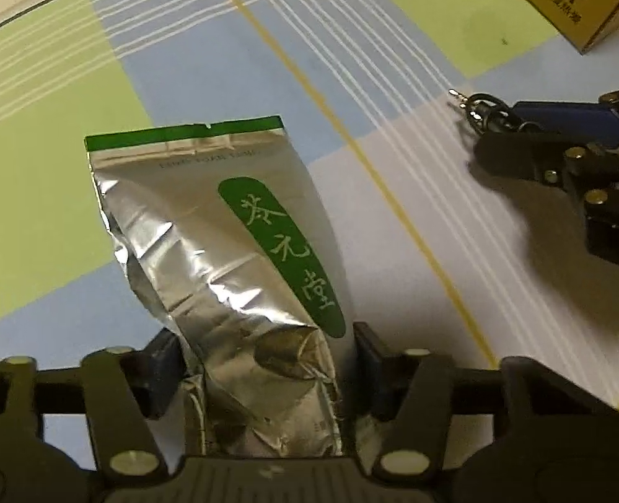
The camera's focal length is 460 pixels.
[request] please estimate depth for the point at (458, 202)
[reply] 19.5 cm
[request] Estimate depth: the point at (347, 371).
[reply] 12.1 cm
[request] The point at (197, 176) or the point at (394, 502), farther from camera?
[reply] The point at (197, 176)
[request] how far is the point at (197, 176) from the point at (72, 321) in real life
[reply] 8.3 cm
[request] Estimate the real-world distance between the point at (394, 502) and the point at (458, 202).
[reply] 15.9 cm
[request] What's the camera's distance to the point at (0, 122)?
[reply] 18.8 cm
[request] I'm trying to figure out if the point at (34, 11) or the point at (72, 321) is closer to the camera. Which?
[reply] The point at (72, 321)
